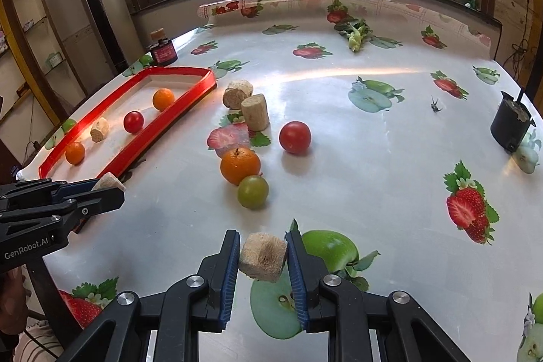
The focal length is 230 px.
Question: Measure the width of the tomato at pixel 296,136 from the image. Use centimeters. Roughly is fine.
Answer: Best guess: 3cm.

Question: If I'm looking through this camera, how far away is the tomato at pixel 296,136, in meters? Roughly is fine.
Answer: Maybe 0.21m.

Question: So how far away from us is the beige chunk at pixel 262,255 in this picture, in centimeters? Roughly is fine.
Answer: 11cm.

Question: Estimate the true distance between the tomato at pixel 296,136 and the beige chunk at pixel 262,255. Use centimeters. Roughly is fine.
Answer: It's about 13cm.

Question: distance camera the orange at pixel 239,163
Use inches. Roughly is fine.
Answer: Estimated at 8in.

